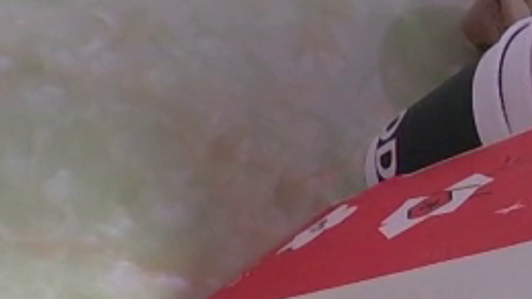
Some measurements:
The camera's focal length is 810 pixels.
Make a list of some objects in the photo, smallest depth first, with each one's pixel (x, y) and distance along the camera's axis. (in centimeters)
1. paper cup: [492, 125], 32.4 cm
2. paper cup: [440, 125], 35.7 cm

